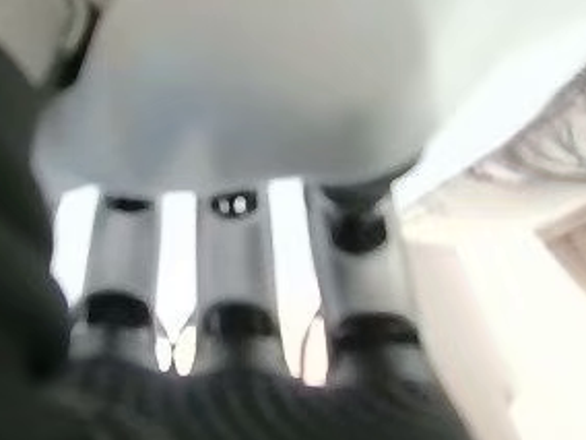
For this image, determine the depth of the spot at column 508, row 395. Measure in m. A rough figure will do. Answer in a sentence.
The distance from the camera to the spot at column 508, row 395 is 2.17 meters.

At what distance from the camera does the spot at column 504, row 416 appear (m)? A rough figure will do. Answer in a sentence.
Looking through the camera, the spot at column 504, row 416 is about 2.17 meters away.

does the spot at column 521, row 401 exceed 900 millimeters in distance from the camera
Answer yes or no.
Yes

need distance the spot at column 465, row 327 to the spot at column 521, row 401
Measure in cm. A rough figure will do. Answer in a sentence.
Measured point to point, the spot at column 465, row 327 and the spot at column 521, row 401 are 25 centimeters apart.

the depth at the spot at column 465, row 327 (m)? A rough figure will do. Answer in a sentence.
In camera coordinates, the spot at column 465, row 327 has a depth of 2.26 meters.

